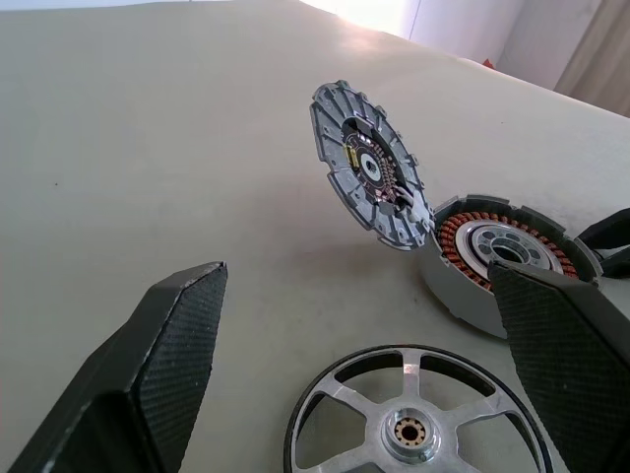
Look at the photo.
farther from lens, the lid at pixel (373, 164) or the spoked rotor at pixel (412, 419):
the lid
the point at (451, 437) depth (from camera):
123mm
camera depth of the point at (357, 182):
176mm
the point at (352, 364) or the point at (155, 236) farther away:
the point at (155, 236)
sensor-to-point at (545, 360) distance:
78mm
the point at (371, 427) depth from viewpoint:
128mm
depth of the point at (583, 308):
69mm
d(the spoked rotor at pixel (412, 419), the point at (352, 364)):
33mm
